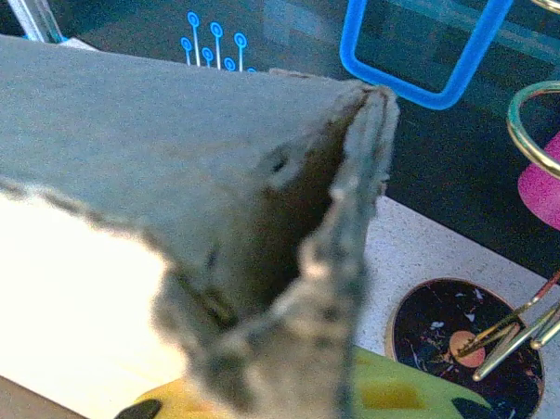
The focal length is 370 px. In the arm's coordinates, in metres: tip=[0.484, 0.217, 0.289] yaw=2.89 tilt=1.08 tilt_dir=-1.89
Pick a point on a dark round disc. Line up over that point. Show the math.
Dark round disc: pixel (465, 337)
Where the gripper would land: below the picture
Offset right in the picture ≈ 0.197 m
Offset up in the picture ≈ 0.094 m
Picture right, in the arm's axes = (cos(yaw), sin(yaw)) = (cos(2.89), sin(2.89)) = (-0.969, 0.249)
Picture up, in the arm's axes = (-sin(yaw), cos(yaw)) = (-0.249, -0.969)
Move = offset right · picture right + offset up · picture up = 0.197 · (-0.969, 0.249) + 0.094 · (-0.249, -0.969) = (-0.214, -0.042) m
Goal = tip + move = (0.484, 0.217) + (-0.214, -0.042) = (0.270, 0.175) m
Distance to move = √((-0.214)² + (-0.042)²) = 0.218 m
Already lined up (within 0.02 m)? 0.218 ≥ 0.02, so no
